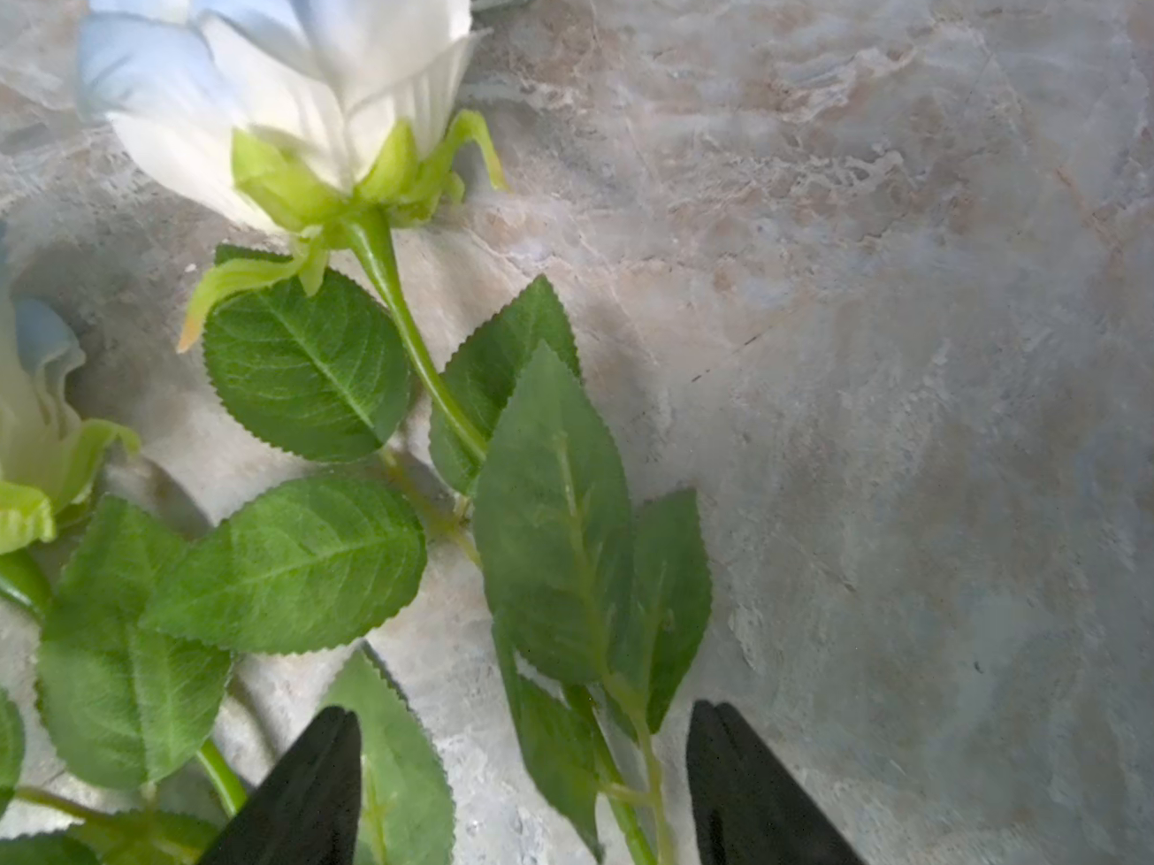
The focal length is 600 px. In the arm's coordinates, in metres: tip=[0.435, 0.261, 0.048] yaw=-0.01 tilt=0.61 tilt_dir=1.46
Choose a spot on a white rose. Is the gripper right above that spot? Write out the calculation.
White rose: at (280, 0)
Spot straight below the gripper: (509, 684)
Error right in the picture ≈ -0.041 m
Error up in the picture ≈ 0.109 m
Picture right, in the arm's axes = (cos(yaw), sin(yaw)) = (cos(-0.01), sin(-0.01)) = (1.000, -0.010)
Picture up, in the arm's axes = (-sin(yaw), cos(yaw)) = (0.010, 1.000)
Move = error right * picture right + error up * picture up = -0.041 * (1.000, -0.010) + 0.109 * (0.010, 1.000) = (-0.040, 0.109) m
Target = tip + move = (0.435, 0.261) + (-0.040, 0.109) = (0.395, 0.370) m
Length of the move = sqrt((-0.040)^2 + 0.109^2) = 0.116 m
Lined up (within 0.02 m)? 0.116 >= 0.02, so no
